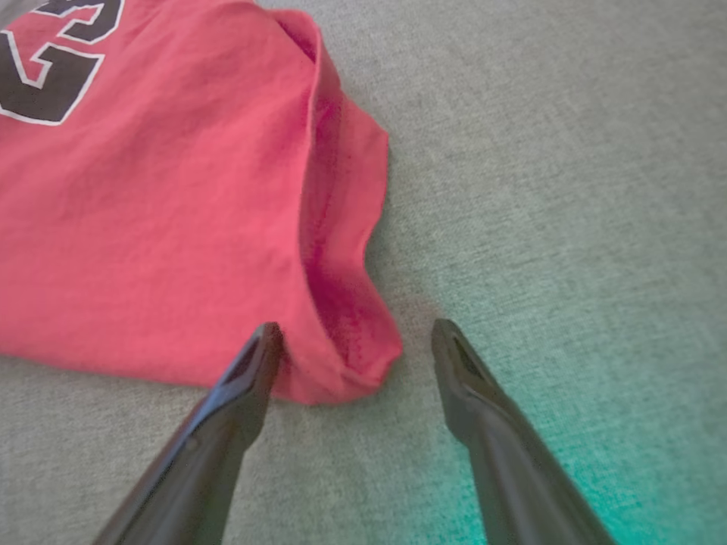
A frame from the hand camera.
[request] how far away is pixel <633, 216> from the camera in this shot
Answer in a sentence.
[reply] The distance between the lens and pixel <633, 216> is 10.3 cm.
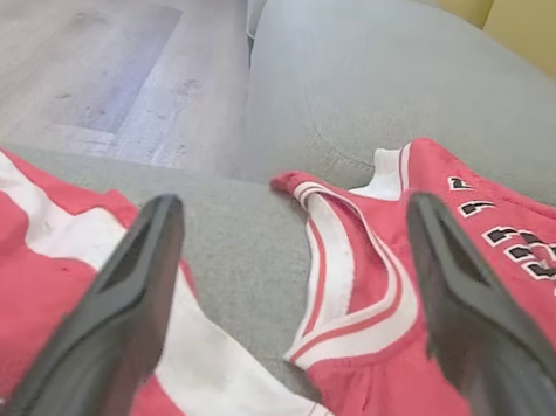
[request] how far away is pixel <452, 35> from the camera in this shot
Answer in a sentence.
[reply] The distance between the lens and pixel <452, 35> is 111.2 cm.
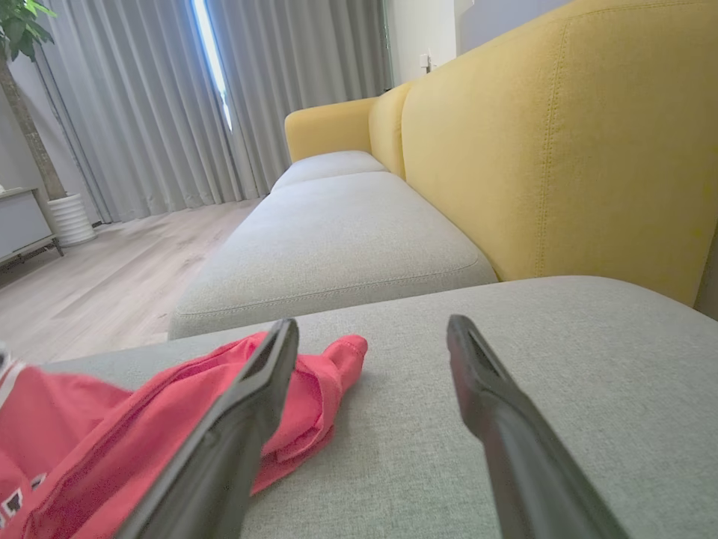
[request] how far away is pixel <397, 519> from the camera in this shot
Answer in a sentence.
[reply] The distance between the lens and pixel <397, 519> is 17.8 cm.
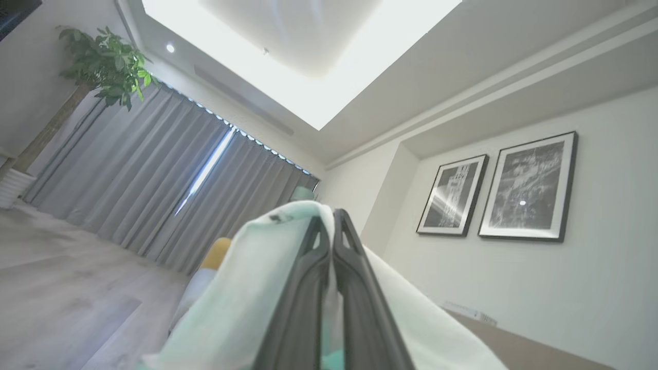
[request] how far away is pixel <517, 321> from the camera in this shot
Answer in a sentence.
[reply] The distance between the lens and pixel <517, 321> is 107.7 cm.
